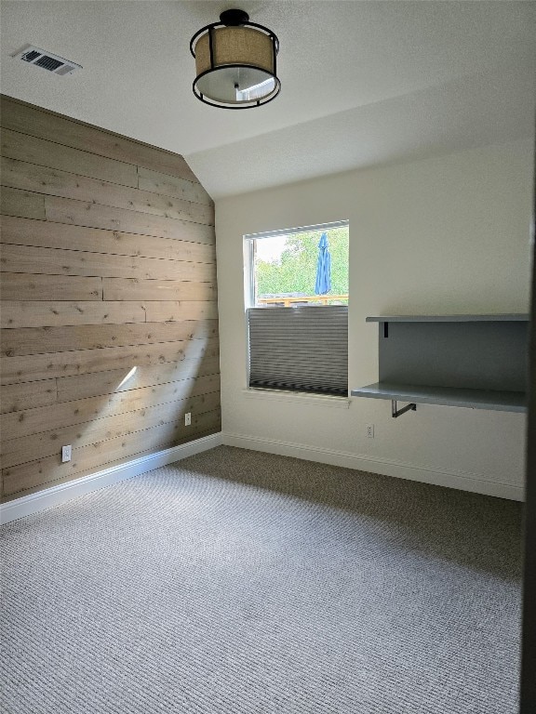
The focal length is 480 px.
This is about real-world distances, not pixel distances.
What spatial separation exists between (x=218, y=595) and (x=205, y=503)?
1.06 metres

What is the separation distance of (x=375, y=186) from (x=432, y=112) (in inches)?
27.3

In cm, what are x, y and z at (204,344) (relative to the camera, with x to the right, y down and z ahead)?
(-58, -12, 437)

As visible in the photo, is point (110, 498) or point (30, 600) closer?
point (30, 600)

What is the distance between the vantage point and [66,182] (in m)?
3.20

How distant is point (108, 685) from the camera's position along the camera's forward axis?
164 centimetres

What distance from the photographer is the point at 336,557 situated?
8.11 feet

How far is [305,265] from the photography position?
4020 millimetres

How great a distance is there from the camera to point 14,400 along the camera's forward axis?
2.93 meters

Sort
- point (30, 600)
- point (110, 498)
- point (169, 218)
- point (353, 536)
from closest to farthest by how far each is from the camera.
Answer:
point (30, 600) → point (353, 536) → point (110, 498) → point (169, 218)

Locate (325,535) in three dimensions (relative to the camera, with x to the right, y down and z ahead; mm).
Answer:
(327, 1017, 2719)

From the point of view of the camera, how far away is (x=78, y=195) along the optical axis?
10.7 feet

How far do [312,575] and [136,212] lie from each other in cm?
285

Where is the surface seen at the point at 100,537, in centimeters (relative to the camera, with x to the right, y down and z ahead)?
(-95, 103, 272)

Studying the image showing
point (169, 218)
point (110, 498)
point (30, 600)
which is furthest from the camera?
point (169, 218)

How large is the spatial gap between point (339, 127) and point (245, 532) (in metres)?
2.67

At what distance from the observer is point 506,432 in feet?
10.3

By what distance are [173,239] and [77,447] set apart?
6.02ft

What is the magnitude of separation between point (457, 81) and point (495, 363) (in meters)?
1.69

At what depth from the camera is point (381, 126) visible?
311 centimetres

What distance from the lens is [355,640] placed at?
1.85 m

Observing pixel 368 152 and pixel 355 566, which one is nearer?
pixel 355 566

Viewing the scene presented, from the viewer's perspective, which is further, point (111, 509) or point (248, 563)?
point (111, 509)
